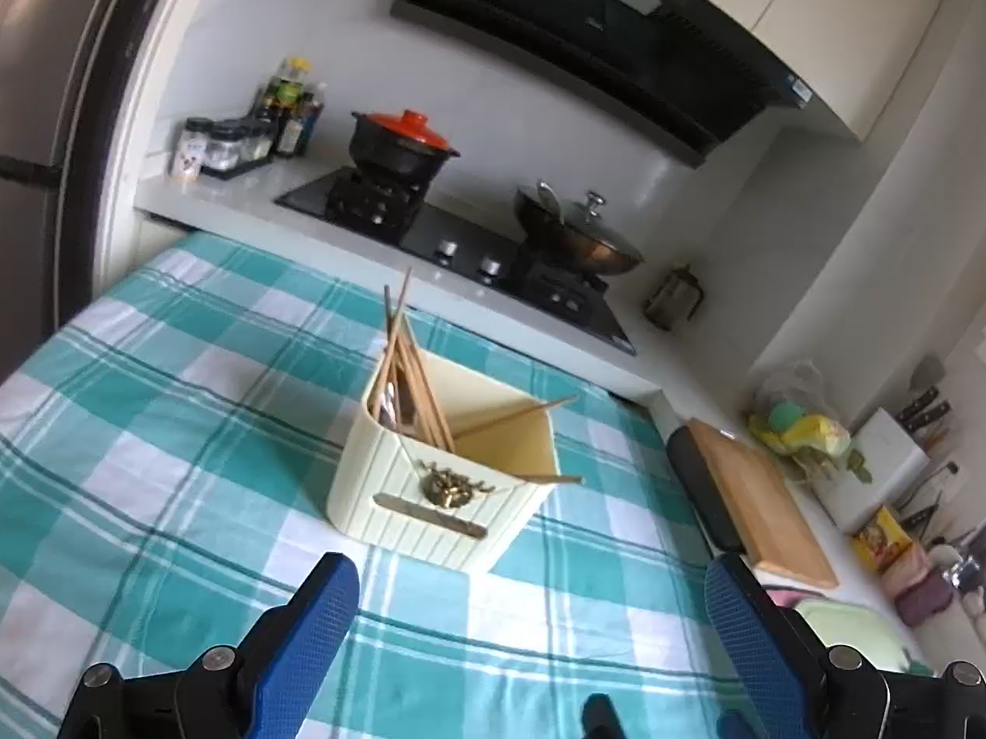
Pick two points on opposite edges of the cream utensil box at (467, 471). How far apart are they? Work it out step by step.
True size ≈ 15.6 cm
Edge pixels: (350, 431), (545, 499)
Size in the image = √((545 − 350)² + (499 − 431)²) = 207 px
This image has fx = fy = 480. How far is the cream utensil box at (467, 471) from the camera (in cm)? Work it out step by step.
Depth = focal length × true size ÷ size in the image = 480 × 15.6 ÷ 207 = 36.2 cm
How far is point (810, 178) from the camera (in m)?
0.931
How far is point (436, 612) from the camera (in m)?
0.371
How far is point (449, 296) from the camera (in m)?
0.741
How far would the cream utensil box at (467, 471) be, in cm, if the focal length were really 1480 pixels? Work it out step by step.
Depth = focal length × true size ÷ size in the image = 1480 × 15.6 ÷ 207 = 111.5 cm
